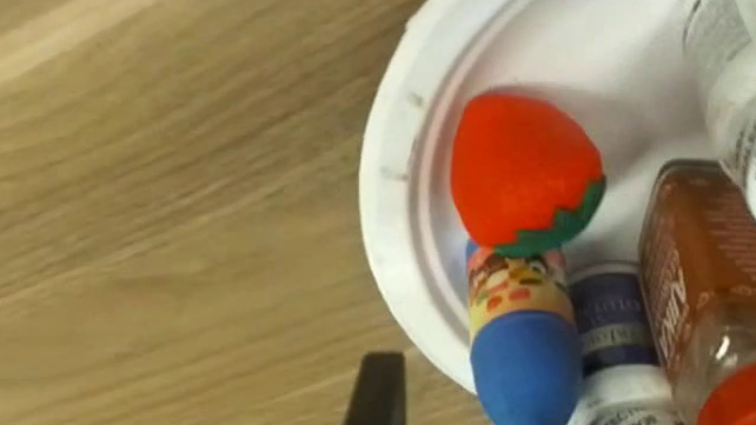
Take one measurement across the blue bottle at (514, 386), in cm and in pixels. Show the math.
Physical size ≈ 2.9 cm
Opposite edges: (476, 388), (579, 384)
Apparent size = √((579 - 476)² + (388 - 384)²) = 103 px
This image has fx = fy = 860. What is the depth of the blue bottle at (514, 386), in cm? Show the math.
Distance = focal length × physical size / apparent size = 860 × 2.9 / 103 = 24.2 cm
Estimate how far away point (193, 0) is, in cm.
24.8
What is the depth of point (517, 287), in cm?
25.3
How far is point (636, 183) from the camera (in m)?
0.285
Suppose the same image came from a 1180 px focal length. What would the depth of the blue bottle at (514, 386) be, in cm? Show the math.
Distance = focal length × physical size / apparent size = 1180 × 2.9 / 103 = 33.2 cm
